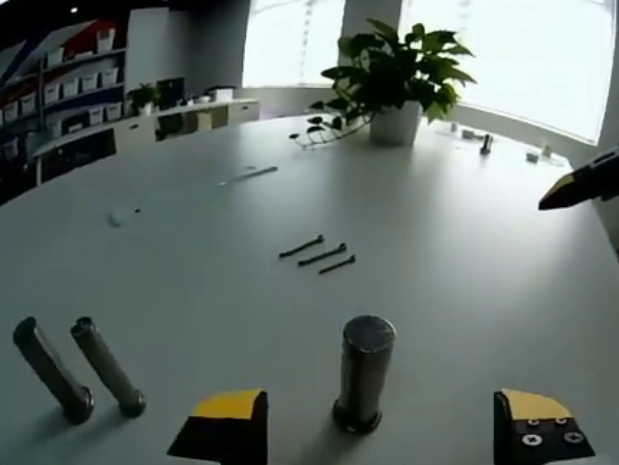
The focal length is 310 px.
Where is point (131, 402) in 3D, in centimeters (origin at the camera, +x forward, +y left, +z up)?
(12.8, 10.4, -8.7)

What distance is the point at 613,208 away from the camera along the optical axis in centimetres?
137.1

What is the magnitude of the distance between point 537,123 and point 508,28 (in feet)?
2.663

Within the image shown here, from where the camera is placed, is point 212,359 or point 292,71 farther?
point 292,71

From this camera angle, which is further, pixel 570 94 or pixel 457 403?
pixel 570 94

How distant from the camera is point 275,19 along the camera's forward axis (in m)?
3.159

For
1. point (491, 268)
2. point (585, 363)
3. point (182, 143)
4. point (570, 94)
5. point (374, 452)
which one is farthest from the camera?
point (570, 94)

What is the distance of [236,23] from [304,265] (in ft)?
15.325

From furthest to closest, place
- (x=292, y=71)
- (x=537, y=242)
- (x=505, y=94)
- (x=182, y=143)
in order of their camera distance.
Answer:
1. (x=292, y=71)
2. (x=505, y=94)
3. (x=182, y=143)
4. (x=537, y=242)

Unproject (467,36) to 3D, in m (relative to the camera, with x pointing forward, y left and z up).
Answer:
(1.821, -1.132, 1.617)

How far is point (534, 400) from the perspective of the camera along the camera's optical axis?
7.2cm

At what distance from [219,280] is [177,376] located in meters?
0.098

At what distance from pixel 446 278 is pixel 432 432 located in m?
0.150

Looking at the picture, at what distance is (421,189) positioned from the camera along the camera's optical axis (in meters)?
0.456

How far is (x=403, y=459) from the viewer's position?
4.36 inches

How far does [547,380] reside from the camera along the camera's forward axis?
13.7cm

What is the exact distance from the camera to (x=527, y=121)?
172.1 cm

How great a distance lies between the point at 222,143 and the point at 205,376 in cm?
71.2

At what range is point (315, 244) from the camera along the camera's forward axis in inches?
11.63

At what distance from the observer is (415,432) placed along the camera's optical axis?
124mm

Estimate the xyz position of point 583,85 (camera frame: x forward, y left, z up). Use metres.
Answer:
(1.322, -1.853, 1.161)

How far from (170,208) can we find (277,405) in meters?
0.319
